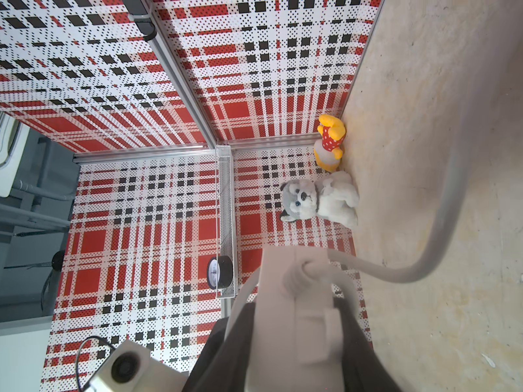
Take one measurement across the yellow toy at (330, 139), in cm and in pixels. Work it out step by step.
Physical span ~ 16.7 cm
Opposite edges: (325, 170), (334, 117)
Span in pixels = sqrt((334 - 325)**2 + (170 - 117)**2) = 54 px
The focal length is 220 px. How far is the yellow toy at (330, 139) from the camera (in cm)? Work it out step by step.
Depth = focal length * physical span / span in pixels = 220 * 16.7 / 54 = 68.0 cm
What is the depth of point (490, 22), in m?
0.227
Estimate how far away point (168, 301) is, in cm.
69.2
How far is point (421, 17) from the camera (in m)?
0.324
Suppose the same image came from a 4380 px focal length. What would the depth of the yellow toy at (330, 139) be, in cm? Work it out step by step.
Depth = focal length * physical span / span in pixels = 4380 * 16.7 / 54 = 1354.6 cm
